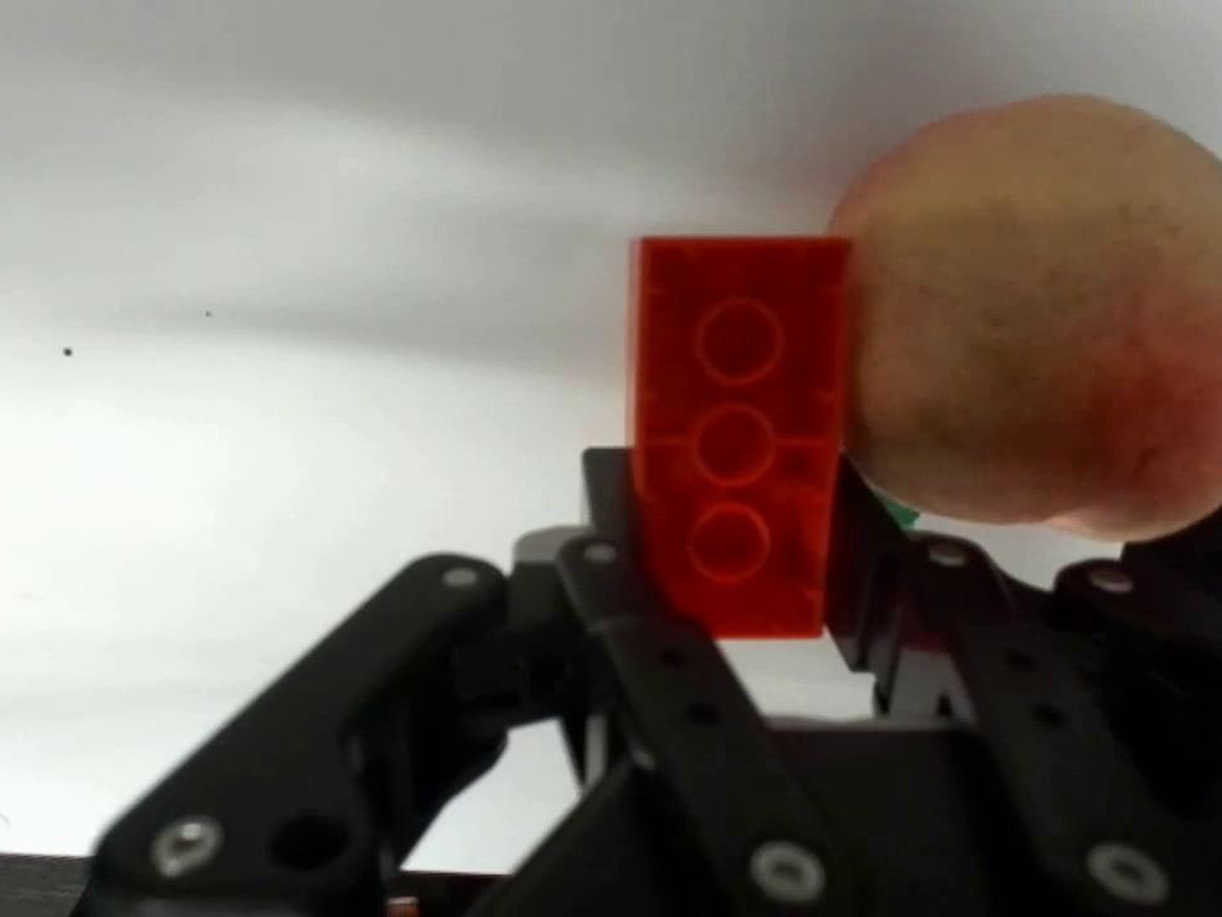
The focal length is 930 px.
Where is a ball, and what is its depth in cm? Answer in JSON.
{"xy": [1066, 319], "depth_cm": 13.1}
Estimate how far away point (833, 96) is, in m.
0.183
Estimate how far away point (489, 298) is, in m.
0.194
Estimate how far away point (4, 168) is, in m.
0.181
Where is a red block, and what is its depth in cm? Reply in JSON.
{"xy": [732, 395], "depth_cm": 14.3}
